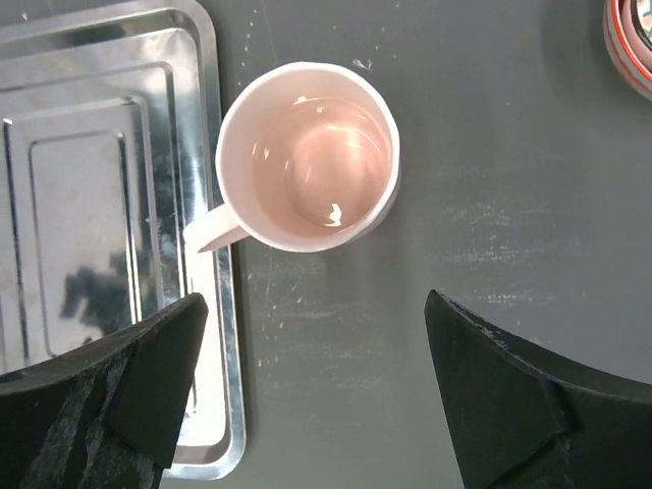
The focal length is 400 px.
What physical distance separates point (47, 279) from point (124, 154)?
123mm

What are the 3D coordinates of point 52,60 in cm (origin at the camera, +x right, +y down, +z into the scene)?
(-21.4, -14.7, 30.9)

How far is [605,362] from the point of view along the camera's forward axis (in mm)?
242

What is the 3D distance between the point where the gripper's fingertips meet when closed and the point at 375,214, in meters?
0.055

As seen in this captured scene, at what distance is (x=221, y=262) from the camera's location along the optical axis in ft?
0.930

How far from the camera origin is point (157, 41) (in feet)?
0.952

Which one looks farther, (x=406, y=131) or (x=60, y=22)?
(x=60, y=22)

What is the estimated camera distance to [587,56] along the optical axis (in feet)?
0.777

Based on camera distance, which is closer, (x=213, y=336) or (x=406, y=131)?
(x=406, y=131)

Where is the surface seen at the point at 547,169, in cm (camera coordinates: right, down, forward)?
(13.6, -4.8, 24.4)

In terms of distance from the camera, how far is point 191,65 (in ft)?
0.937

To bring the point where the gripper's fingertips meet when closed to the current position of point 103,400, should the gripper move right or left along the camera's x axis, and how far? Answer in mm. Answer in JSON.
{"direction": "left", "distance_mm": 40}

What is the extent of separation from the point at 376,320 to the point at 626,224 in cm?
16.2

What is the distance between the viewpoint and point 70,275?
1.033 ft

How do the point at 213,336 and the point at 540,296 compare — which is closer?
the point at 540,296

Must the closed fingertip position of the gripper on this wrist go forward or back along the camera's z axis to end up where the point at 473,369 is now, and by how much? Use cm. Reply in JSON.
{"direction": "back", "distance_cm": 4.4}

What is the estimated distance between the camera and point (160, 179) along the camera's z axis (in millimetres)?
295

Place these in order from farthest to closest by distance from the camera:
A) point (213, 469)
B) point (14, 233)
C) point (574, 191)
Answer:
point (14, 233) > point (213, 469) > point (574, 191)

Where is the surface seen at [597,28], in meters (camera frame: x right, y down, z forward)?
(0.162, -0.131, 0.235)

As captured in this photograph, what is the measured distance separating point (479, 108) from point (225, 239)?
0.176 metres

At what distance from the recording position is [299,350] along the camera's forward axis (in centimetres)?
28.1

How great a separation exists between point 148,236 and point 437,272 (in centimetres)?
21.2

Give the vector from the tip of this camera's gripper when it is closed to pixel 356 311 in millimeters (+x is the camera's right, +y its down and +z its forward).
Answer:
(24, 23, 123)

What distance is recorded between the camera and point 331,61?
0.267 meters

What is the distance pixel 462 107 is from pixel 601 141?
0.277 feet

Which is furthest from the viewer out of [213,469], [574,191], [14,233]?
[14,233]

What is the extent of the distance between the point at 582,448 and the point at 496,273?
0.665 ft
